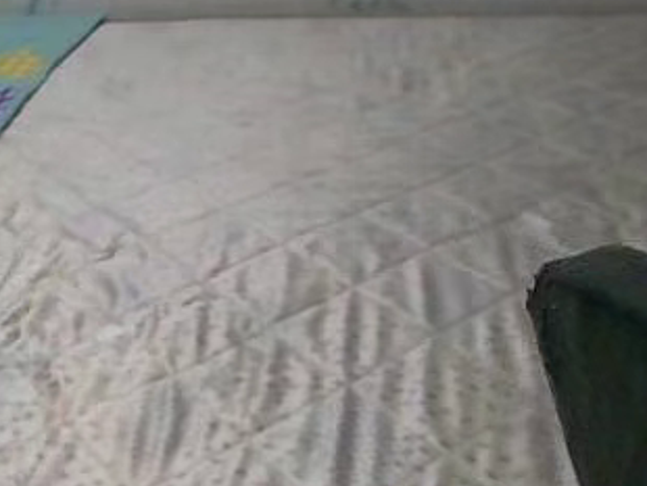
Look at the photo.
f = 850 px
- Out of pixel (201, 280) and pixel (163, 126), which one is the farther away?
= pixel (163, 126)
- Camera distance of pixel (312, 115) (cm)? Digits only.
= 106.9
- How far is pixel (560, 301) from where the picture was taken (cm)? Digits only.
= 10.4
- What depth would a depth sensor at the camera report for pixel (297, 153) (cm)? Digits only.
= 97.8
- What's the distance between pixel (585, 165) and pixel (560, 301) (cm)? Digits only.
= 88.1
- How far is pixel (297, 153) away from pixel (201, 280) (cm)? Digits only.
= 26.6
- Is pixel (145, 74) less than 300 cm out from the lens? (yes/no)
= Yes.
